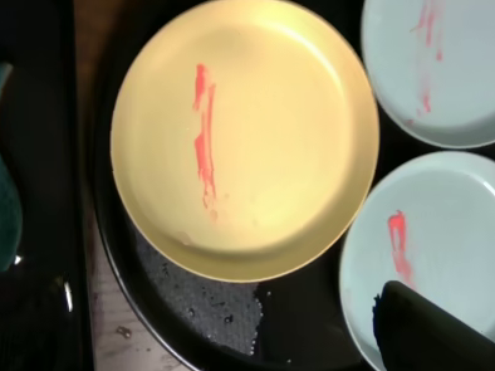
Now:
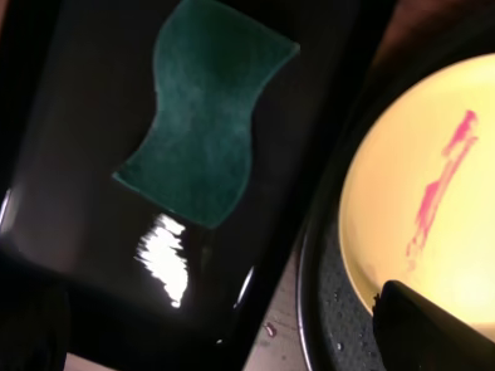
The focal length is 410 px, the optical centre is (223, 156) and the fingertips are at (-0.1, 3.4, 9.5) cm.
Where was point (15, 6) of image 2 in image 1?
out of view
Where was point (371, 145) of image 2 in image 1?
[121, 128]
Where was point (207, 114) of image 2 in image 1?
out of view
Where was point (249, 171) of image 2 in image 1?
[18, 200]
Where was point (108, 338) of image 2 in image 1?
out of view
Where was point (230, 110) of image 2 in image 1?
out of view
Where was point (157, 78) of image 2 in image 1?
out of view
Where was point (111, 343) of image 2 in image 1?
out of view
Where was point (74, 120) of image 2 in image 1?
out of view
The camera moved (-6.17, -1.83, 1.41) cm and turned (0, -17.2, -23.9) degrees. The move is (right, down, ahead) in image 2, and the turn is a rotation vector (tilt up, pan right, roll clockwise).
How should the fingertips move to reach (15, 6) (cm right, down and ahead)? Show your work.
Same point in image 1: out of view, so can't triangulate
Depth by eye ≈ 21.8 cm
Right of the camera ≈ -11.2 cm
Down from the camera ≈ -8.1 cm
From the fingertips = (right, down, depth) − fingertips = (-11.2, -8.1, 21.8) − (-0.1, 3.4, 9.5) = (-11.1, -11.5, 12.3) cm
Between the fingers? no
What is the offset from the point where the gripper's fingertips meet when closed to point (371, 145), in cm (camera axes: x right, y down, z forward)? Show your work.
Same point in image 1: (121, 128)
Lens distortion: small
With the camera's turn undone = (121, 128) rotated by (0, 17.2, 23.9) degrees = (262, 116)
Disparity in x = 262 − 371 = -109 px
Pixels from centre = 262 − 223 = 39 px
Depth = (focal length × move right − pixels from centre × move ahead) / disparity = (410 × (-6.17) − 39 × 1.41) / (-109) = (-2529.7 − 54.99) / (-109) = -2584.69 / (-109) = 23.7 cm
Right of the camera = (x − centre x) × depth / focal length = (371 − 223) × 23.7 / 410 = 8.6 cm
Down from the camera = (y − centre y) × depth / focal length = (145 − 156) × 23.7 / 410 = -0.6 cm
From the fingertips = (right, down, depth) − fingertips = (8.6, -0.6, 23.7) − (-0.1, 3.4, 9.5) = (8.7, -4.0, 14.2) cm
Between the fingers? no
